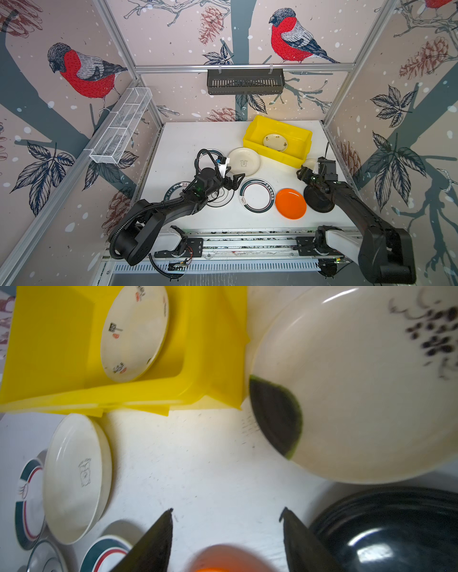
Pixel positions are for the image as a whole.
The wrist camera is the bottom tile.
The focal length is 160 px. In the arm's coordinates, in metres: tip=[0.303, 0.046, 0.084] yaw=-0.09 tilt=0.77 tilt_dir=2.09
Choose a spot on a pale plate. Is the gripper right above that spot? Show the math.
Pale plate: pixel (359, 397)
Going straight down, the gripper lands at: (262, 491)
Gap right in the picture ≈ 0.082 m
Gap up in the picture ≈ 0.075 m
Picture right, in the arm's axes = (cos(yaw), sin(yaw)) = (cos(-0.09), sin(-0.09)) = (0.996, -0.090)
Picture up, in the arm's axes = (-sin(yaw), cos(yaw)) = (0.090, 0.996)
Move = gap right × picture right + gap up × picture up = 0.082 × (0.996, -0.090) + 0.075 × (0.090, 0.996) = (0.088, 0.067) m
New position = tip + move = (0.303, 0.046) + (0.088, 0.067) = (0.391, 0.113) m
Distance to move = √(0.088² + 0.067²) = 0.111 m
Lined up (within 0.02 m)? 0.111 ≥ 0.02, so no
